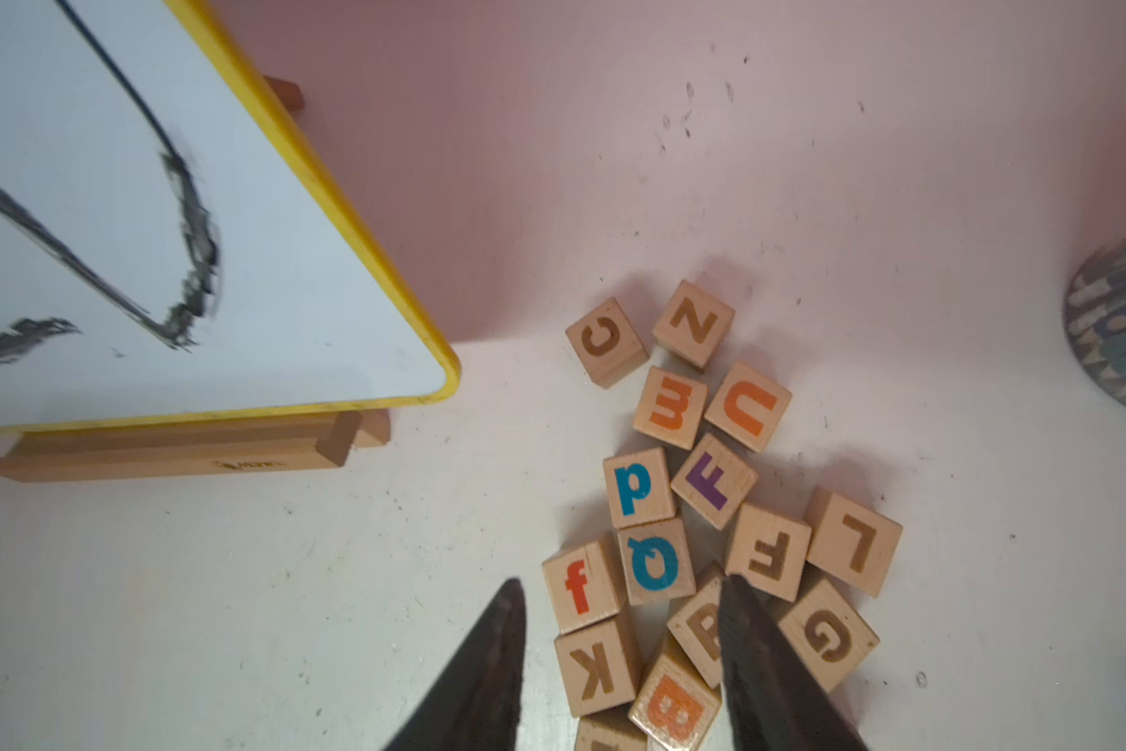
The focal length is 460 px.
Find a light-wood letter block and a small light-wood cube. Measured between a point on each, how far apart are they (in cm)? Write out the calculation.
Light-wood letter block: at (605, 343), depth ~ 22.9 cm
Small light-wood cube: at (751, 403), depth ~ 20.8 cm
Difference in the image plane ~ 7.2 cm
Depth difference = 22.9 - 20.8 = 2.1 cm
Total distance = sqrt(difference in the image plane**2 + depth difference**2) = sqrt(7.2**2 + 2.1**2) = 7.5 cm
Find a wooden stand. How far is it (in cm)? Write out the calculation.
Position in the image: (278, 442)
Edge pixels: (190, 422), (194, 474)
Size in the image = sqrt((194 - 190)**2 + (474 - 422)**2) = 52 px
Real size ~ 2.4 cm
Distance = focal length * real size / size in the image = 460 * 2.4 / 52 = 21.2 cm
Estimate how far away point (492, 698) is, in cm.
7.2
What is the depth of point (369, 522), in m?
0.258
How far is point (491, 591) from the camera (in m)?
0.241
